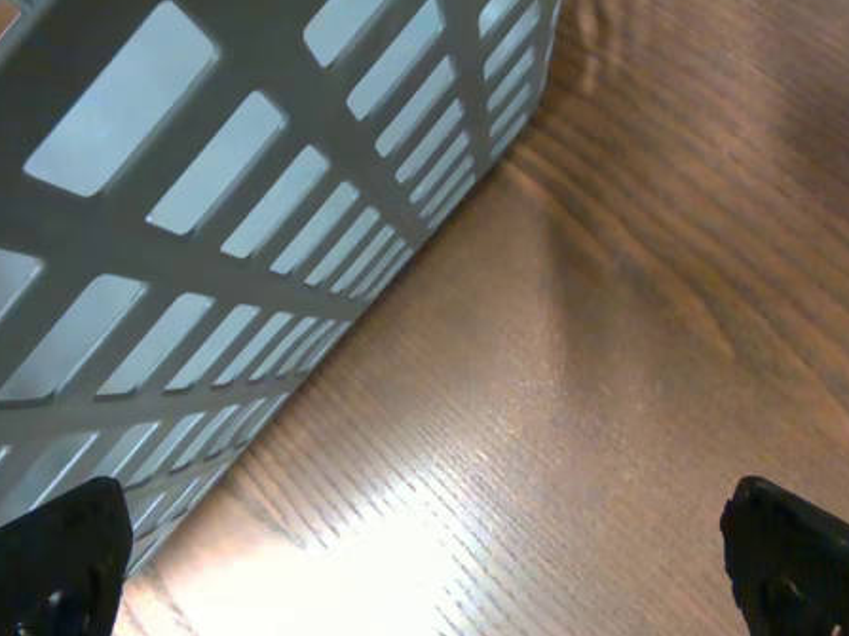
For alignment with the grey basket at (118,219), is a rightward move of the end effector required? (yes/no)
no
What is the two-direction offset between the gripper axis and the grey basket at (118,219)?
left 0.040 m, then up 0.045 m
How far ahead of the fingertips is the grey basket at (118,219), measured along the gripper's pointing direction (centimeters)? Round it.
1 centimeter
